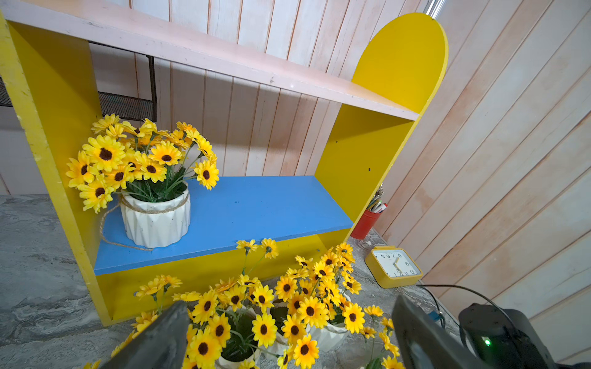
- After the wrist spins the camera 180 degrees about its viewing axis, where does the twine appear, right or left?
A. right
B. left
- A
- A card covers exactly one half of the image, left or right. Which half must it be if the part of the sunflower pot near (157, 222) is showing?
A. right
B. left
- A
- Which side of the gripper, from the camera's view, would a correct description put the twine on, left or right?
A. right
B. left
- B
